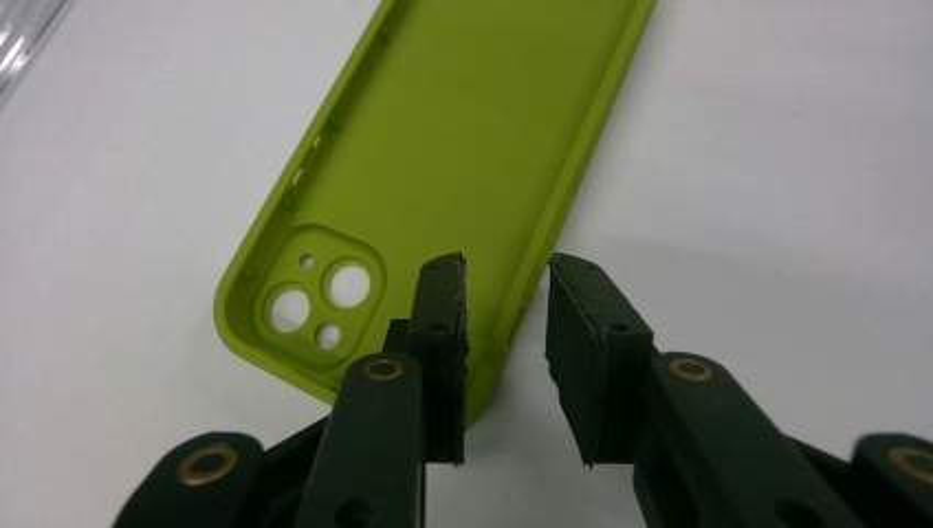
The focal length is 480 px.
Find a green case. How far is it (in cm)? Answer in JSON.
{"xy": [436, 168], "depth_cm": 13.8}
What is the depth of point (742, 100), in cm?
13.1
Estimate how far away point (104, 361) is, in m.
0.14
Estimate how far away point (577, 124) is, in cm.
13.4
